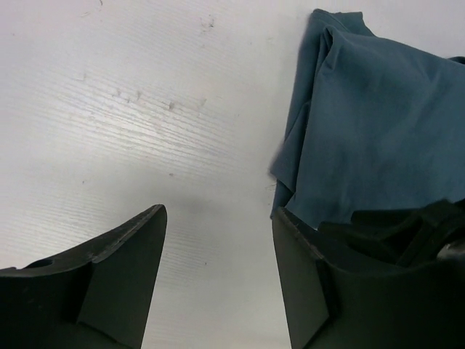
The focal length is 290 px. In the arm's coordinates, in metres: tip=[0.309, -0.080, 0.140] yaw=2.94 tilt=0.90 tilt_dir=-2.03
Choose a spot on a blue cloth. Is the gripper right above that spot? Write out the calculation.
Blue cloth: pixel (378, 131)
Going straight down, the gripper lands at: (182, 193)
Error right in the picture ~ 0.196 m
Error up in the picture ~ 0.064 m
Picture right, in the arm's axes = (cos(yaw), sin(yaw)) = (cos(2.94), sin(2.94)) = (-0.980, 0.200)
Picture up, in the arm's axes = (-sin(yaw), cos(yaw)) = (-0.200, -0.980)
Move = error right * picture right + error up * picture up = 0.196 * (-0.980, 0.200) + 0.064 * (-0.200, -0.980) = (-0.205, -0.024) m
Target = tip + move = (0.309, -0.080) + (-0.205, -0.024) = (0.104, -0.104) m
Distance to move = sqrt((-0.205)**2 + (-0.024)**2) = 0.206 m
Lined up (within 0.02 m)? 0.206 >= 0.02, so no
